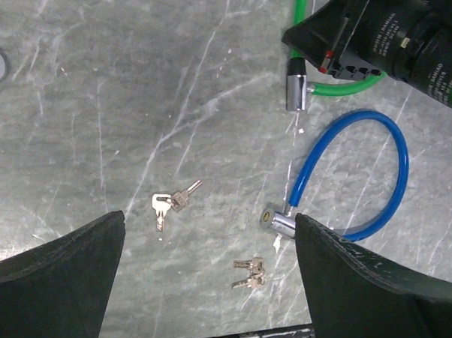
Question: A hand sweeping in sideways from the left side of the frame would come level with which one first, the small silver key located at x=181, y=196 or the small metal key located at x=254, y=281?
Answer: The small silver key.

Question: To move the small metal key located at x=254, y=281 onto the spot of the small silver key located at x=181, y=196 by the shortest path, which way does it go in the image, left or right?
Answer: Left.

Question: Reading the photo row by row from the top, which of the small metal key located at x=254, y=281 or the small silver key located at x=181, y=196 would you reach first?
Answer: The small silver key.

Question: With pixel rows counted downward from the top edge, which has the larger row number, the small silver key located at x=181, y=196 or the small metal key located at x=254, y=281?
Answer: The small metal key.

